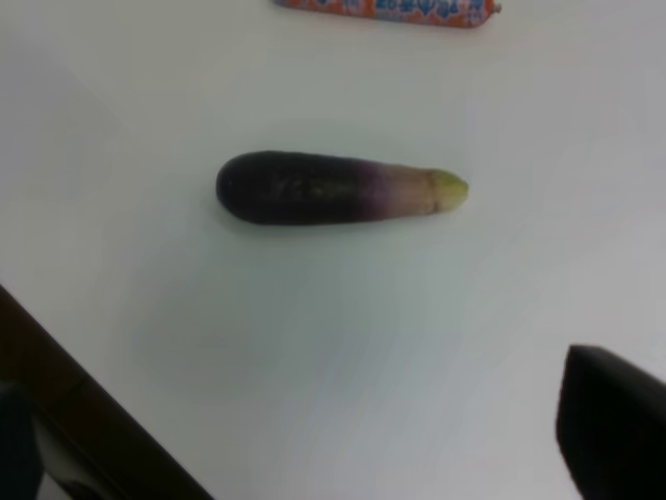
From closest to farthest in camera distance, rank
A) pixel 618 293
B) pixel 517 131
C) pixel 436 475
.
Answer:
pixel 436 475 → pixel 618 293 → pixel 517 131

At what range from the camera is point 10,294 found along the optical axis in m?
0.39

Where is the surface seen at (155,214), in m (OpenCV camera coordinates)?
(-0.119, -0.032, 0.417)

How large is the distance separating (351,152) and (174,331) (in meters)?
0.17

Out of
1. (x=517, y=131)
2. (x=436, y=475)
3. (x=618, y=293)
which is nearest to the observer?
(x=436, y=475)

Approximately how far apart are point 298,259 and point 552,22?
0.887ft

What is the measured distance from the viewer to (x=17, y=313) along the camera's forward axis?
0.39 metres

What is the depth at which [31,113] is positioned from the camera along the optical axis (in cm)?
45.0

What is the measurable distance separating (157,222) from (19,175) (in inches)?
4.00

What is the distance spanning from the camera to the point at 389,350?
0.38 metres

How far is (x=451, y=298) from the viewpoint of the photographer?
0.39 m

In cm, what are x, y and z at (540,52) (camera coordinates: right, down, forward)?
(14.8, -15.4, 47.2)

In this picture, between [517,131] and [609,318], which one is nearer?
[609,318]

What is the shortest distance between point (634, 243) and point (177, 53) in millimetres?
343

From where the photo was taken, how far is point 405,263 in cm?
40.2

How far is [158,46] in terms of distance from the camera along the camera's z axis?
476 millimetres

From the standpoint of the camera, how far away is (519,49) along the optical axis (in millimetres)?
474

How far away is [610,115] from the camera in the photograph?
44.8 cm

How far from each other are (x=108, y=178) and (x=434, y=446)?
0.27m

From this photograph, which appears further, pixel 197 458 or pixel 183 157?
pixel 183 157

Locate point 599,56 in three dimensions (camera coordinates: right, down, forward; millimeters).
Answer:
(190, -150, 470)

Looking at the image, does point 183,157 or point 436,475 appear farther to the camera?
point 183,157

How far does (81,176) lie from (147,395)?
15.9cm
